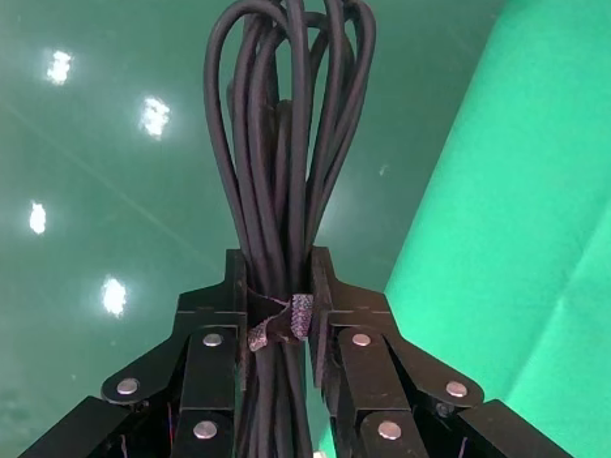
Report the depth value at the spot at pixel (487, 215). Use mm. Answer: 407 mm
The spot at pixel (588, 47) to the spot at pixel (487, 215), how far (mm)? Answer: 117 mm
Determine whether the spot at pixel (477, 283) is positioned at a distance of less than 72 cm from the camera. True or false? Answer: true
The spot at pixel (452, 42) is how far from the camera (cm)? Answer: 41.4 cm
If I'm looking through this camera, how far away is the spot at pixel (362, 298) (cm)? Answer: 14.5 cm
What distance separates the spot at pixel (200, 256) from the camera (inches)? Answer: 23.6 in
